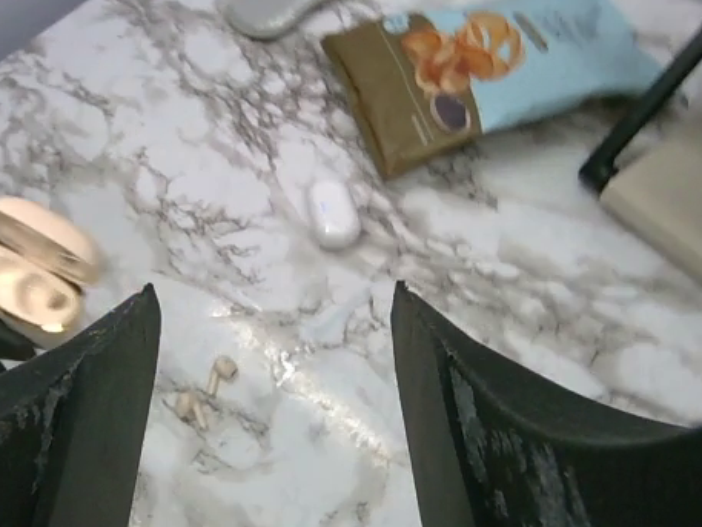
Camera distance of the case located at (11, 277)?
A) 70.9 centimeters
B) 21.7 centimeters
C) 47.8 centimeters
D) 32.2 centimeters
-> B) 21.7 centimeters
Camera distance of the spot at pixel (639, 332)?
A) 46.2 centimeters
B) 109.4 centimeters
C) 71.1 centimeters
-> A) 46.2 centimeters
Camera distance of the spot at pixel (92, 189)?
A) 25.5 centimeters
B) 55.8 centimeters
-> B) 55.8 centimeters
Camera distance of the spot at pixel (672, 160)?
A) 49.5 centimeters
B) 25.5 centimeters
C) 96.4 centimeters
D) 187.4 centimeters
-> A) 49.5 centimeters
